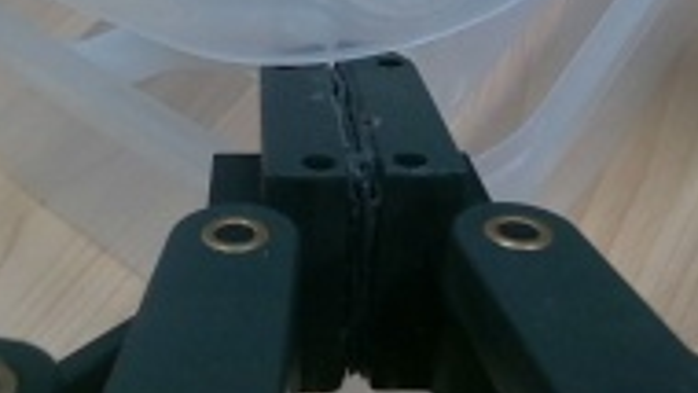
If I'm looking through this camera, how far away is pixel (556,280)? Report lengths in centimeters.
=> The depth is 7.2 centimeters.
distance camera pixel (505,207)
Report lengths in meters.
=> Approximately 0.084 meters.
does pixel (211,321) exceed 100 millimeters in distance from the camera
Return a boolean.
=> False
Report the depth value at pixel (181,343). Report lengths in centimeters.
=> It's roughly 6.3 centimeters from the lens.
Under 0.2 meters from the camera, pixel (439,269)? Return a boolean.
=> True
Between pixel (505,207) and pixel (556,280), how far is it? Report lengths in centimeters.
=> My estimate is 1.4 centimeters.
